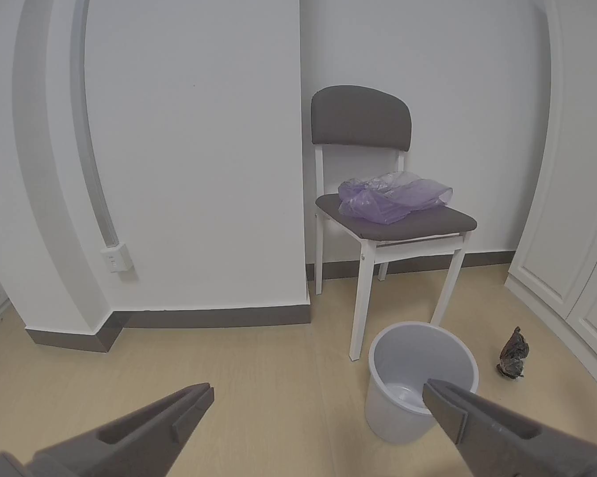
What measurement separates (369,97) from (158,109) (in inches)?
25.51

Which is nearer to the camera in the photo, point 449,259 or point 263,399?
point 263,399

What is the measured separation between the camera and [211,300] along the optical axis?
2.473 feet

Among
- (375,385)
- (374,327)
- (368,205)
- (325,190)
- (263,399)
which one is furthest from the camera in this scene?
(325,190)

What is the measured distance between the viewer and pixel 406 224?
49.8 centimetres

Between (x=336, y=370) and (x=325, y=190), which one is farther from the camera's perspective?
(x=325, y=190)

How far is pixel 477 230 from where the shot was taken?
102.3cm

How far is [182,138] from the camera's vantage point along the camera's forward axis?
0.562 m

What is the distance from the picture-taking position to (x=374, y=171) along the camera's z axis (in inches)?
35.27

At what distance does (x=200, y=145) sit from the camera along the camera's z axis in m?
0.573

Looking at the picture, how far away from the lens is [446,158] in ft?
2.878

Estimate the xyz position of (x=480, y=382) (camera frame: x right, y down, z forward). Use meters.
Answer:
(0.568, 0.432, 0.488)

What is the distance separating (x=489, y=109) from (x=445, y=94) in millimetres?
258

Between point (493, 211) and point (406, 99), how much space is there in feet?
2.476

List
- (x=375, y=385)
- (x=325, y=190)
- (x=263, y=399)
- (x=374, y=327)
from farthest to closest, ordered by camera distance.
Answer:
(x=325, y=190)
(x=374, y=327)
(x=263, y=399)
(x=375, y=385)

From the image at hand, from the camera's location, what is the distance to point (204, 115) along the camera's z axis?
1.787 ft

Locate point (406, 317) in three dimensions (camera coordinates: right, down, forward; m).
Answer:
(0.424, 0.302, 0.799)

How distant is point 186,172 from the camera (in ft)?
1.964

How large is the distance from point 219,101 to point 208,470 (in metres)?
0.900

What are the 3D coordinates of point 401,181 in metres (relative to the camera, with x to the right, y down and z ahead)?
(0.309, -0.180, 0.654)

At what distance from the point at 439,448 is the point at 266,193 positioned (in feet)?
2.675

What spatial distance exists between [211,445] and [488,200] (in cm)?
150.6

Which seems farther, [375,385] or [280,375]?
[280,375]
